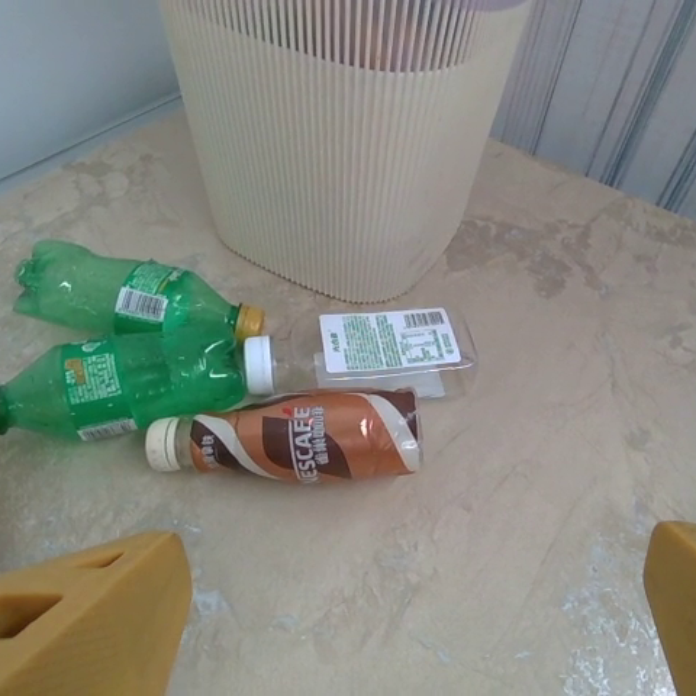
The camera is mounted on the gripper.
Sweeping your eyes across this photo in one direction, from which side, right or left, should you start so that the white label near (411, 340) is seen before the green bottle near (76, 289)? right
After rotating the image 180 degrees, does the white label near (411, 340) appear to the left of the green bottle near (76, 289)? yes
